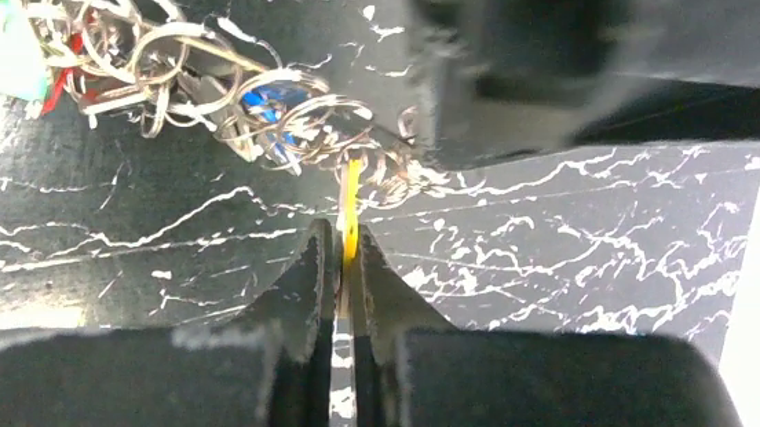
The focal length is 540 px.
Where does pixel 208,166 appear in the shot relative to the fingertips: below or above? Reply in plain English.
In the shot, pixel 208,166 is above the fingertips.
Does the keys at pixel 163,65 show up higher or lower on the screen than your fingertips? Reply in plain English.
The keys at pixel 163,65 is higher in the image.
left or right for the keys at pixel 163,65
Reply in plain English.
To grasp the keys at pixel 163,65, the jaws have to slide left.
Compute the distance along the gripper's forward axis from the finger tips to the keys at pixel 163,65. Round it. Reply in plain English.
In the gripper's forward direction, the gap from the tips to the keys at pixel 163,65 measures 10 centimetres.
